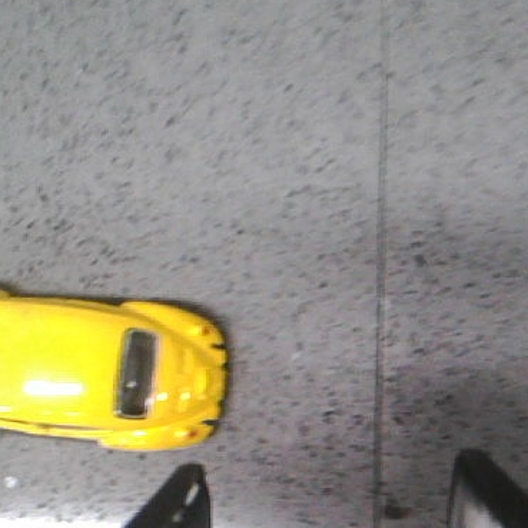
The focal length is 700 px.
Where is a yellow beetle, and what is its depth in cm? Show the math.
Position in the image: (128, 377)
Edges: (47, 433), (61, 300)
Size in pixels = sqrt((61 - 47)^2 + (433 - 300)^2) = 134 px
True size ≈ 4.0 cm
Depth = focal length * true size / size in pixels = 700 * 4.0 / 134 = 20.9 cm
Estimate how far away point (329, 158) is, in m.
0.249
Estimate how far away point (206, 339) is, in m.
0.226
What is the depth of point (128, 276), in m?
0.245
